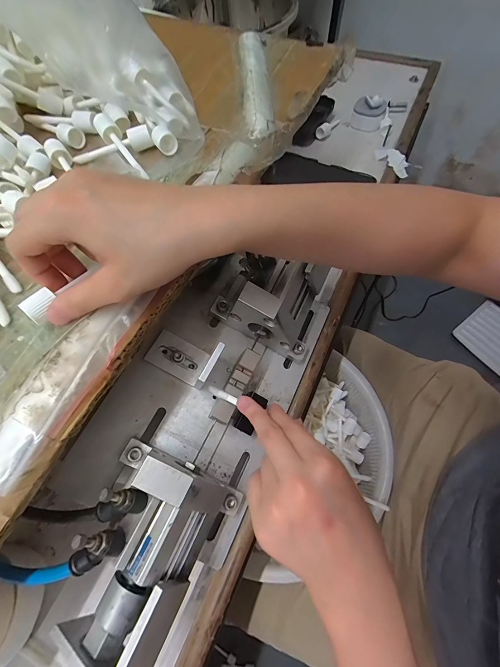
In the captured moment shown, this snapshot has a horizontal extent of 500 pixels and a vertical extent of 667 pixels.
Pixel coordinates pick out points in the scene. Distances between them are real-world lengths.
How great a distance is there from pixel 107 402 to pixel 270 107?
31.2cm

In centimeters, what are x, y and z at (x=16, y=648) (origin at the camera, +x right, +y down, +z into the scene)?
(-19.3, 26.0, 24.0)

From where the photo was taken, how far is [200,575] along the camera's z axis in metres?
0.260

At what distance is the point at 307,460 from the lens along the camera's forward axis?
18.2 cm

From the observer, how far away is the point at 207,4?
1.769 feet

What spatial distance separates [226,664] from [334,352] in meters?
0.851

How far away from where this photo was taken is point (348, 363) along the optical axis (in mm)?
506

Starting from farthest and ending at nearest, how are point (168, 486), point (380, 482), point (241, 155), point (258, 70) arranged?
point (380, 482)
point (258, 70)
point (241, 155)
point (168, 486)

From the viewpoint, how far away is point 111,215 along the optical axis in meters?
0.149

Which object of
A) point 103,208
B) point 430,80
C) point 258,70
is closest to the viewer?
point 103,208

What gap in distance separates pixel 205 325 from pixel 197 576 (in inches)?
9.01

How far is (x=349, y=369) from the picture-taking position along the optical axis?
1.657 ft

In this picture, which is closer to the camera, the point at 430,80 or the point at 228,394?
the point at 228,394

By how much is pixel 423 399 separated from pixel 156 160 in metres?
0.461

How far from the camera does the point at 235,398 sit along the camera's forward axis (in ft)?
0.850

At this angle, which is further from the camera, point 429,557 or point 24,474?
point 429,557

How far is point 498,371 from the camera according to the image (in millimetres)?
1043

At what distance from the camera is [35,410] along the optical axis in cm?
16.8

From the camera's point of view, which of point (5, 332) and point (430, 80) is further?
point (430, 80)

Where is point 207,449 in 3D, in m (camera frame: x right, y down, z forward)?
(-0.039, 0.108, 0.271)

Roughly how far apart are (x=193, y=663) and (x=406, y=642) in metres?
0.170

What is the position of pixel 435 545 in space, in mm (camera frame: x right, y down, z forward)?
(202, 231, 317)

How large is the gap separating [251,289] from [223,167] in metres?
0.103
